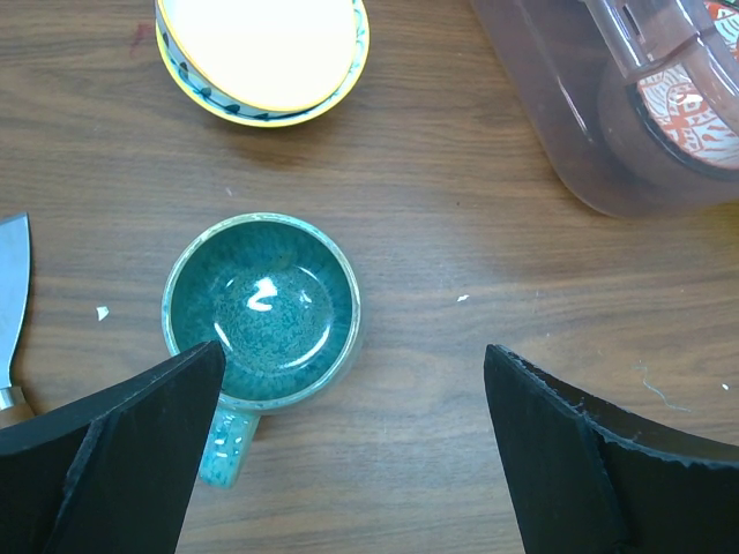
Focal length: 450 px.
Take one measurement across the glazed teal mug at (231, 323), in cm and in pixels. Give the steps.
True size ~ 8.7 cm
Opposite edges: (174, 264), (307, 400)
Size in pixels = sqrt((307 - 174)**2 + (400 - 264)**2) = 190 px
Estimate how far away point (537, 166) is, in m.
0.334
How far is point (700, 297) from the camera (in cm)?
34.0
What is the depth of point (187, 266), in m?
0.212
